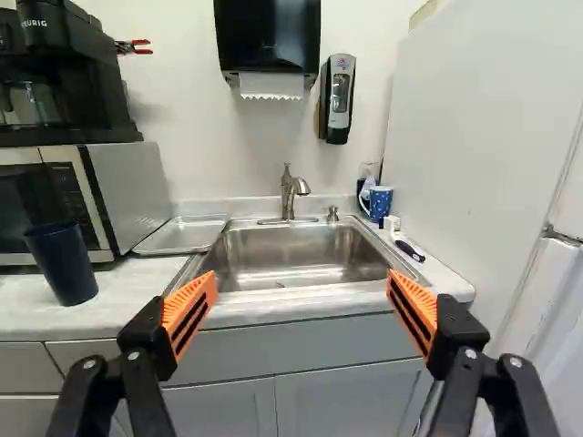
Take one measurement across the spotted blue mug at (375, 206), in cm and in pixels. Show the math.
True size ~ 14.2 cm
Edge pixels: (373, 221), (378, 186)
Apparent size = sqrt((378 - 373)**2 + (221 - 186)**2) = 35 px
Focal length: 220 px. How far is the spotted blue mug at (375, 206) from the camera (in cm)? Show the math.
Depth = focal length * true size / apparent size = 220 * 14.2 / 35 = 89.3 cm
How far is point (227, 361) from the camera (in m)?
0.472
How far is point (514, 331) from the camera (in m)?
0.417
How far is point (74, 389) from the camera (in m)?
0.088
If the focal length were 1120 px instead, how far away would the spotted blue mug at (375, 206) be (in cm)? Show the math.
Depth = focal length * true size / apparent size = 1120 * 14.2 / 35 = 454.4 cm
